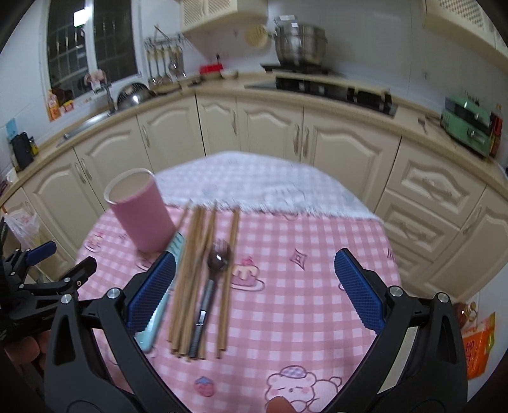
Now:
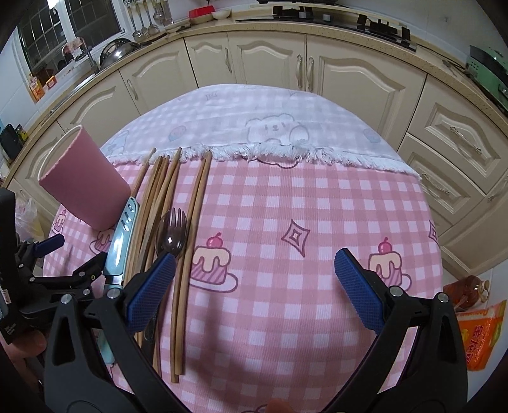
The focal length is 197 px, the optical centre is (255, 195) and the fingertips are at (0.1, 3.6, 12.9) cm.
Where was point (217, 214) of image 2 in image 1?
[247, 245]
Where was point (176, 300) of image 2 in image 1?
[222, 298]
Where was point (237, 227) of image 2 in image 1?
[262, 253]
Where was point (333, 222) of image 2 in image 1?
[321, 250]
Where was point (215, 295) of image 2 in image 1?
[249, 293]
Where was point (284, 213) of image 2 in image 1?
[290, 245]
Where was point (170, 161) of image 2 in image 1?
[208, 209]
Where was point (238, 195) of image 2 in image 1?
[261, 234]
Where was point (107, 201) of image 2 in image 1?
[158, 232]
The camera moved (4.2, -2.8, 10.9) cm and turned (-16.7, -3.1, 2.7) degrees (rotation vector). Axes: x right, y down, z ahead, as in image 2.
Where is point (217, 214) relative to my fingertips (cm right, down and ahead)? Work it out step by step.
In image 1: (247, 245)
Lens distortion: small
Corrected for the turn = (247, 245) rotated by (16.7, 3.1, -2.7) degrees = (259, 187)
Shift in x = 259 - 217 = 42 px
Pixels from centre = 259 - 255 = 4 px
Depth = (focal length · move right - pixels from centre · move ahead) / shift = (197 · 4.2 - 4 · 10.9) / 42 = (827.4 - 43.6) / 42 = 783.8 / 42 = 18.7 cm
Right of the camera = (x - centre x) · depth / focal length = (217 - 255) · 18.7 / 197 = -3.6 cm
Down from the camera = (y - centre y) · depth / focal length = (214 - 195) · 18.7 / 197 = 1.8 cm
From the fingertips = (right, down, depth) - fingertips = (-3.6, 1.8, 18.7) - (0.1, 3.6, 12.9) = (-3.7, -1.8, 5.8) cm
Between the fingers? no
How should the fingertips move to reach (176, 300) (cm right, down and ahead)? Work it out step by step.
In image 1: (222, 298)
Lens distortion: large, but it has little effect on this depth
Corrected for the turn = (222, 298) rotated by (16.7, 3.1, -2.7) degrees = (239, 234)
Shift in y = 234 - 300 = -66 px
Pixels from centre = 234 - 195 = 39 px
Depth = (focal length · move down - pixels from centre · move ahead) / shift = (197 · (-2.8) - 39 · 10.9) / (-66) = (-551.6 - 425.1) / (-66) = -976.7 / (-66) = 14.8 cm
Right of the camera ≈ -7.1 cm
Down from the camera ≈ 9.4 cm
From the fingertips = (right, down, depth) - fingertips = (-7.1, 9.4, 14.8) - (0.1, 3.6, 12.9) = (-7.2, 5.8, 1.9) cm
Between the fingers? no
